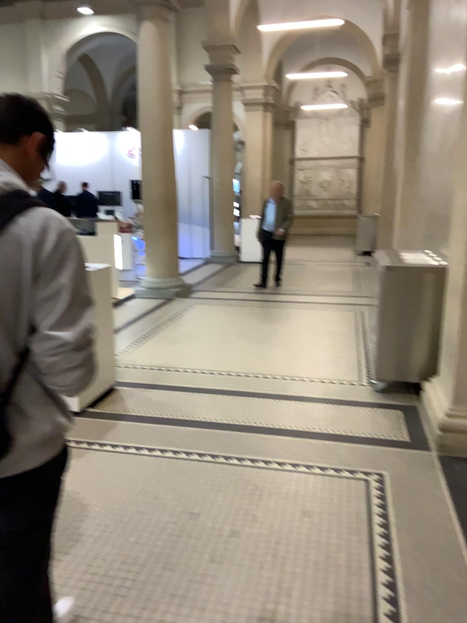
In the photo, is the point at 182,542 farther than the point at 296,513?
No

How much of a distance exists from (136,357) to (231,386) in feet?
3.78

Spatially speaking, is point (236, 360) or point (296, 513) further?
point (236, 360)

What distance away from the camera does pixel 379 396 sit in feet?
13.2

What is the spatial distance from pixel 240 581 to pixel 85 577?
0.64 metres

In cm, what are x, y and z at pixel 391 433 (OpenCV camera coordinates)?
(103, 81, 340)

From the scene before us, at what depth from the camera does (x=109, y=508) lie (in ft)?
8.42

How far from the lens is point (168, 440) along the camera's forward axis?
3303 mm

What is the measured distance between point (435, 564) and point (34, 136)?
2.20 meters

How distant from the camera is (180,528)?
2.42m

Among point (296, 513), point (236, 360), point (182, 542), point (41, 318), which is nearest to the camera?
point (41, 318)

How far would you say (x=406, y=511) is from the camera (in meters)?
2.55

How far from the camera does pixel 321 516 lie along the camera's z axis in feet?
8.22

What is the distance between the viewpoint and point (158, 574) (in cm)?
213

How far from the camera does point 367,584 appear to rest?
208 cm

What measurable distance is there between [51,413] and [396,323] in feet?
10.4

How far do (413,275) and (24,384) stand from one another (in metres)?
3.24

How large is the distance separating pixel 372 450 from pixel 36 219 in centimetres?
268

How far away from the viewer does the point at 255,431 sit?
3455 mm

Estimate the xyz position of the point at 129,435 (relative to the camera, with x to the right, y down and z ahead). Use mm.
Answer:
(-683, 815, 3357)

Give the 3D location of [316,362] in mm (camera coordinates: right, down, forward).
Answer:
(756, 490, 4801)

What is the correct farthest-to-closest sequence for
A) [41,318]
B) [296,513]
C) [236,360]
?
1. [236,360]
2. [296,513]
3. [41,318]
